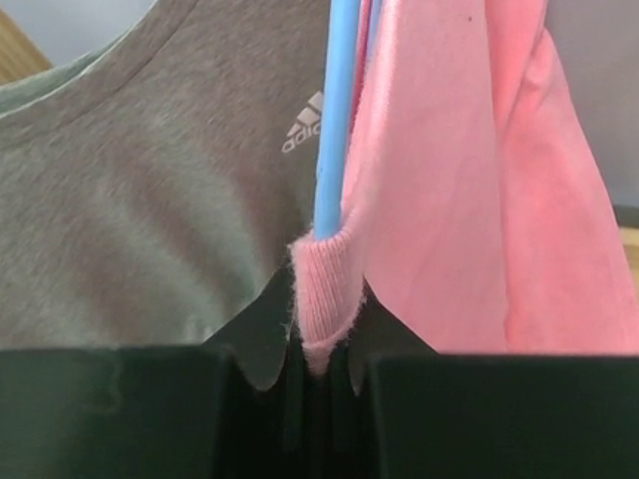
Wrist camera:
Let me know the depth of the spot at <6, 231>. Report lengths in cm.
Maybe 27.5 cm.

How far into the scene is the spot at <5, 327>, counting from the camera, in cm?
About 31.7 cm from the camera.

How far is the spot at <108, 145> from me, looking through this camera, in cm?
That's 27.4 cm.

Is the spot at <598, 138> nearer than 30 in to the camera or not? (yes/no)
yes

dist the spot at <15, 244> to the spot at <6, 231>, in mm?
approx 11 mm

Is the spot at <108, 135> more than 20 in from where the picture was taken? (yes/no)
no

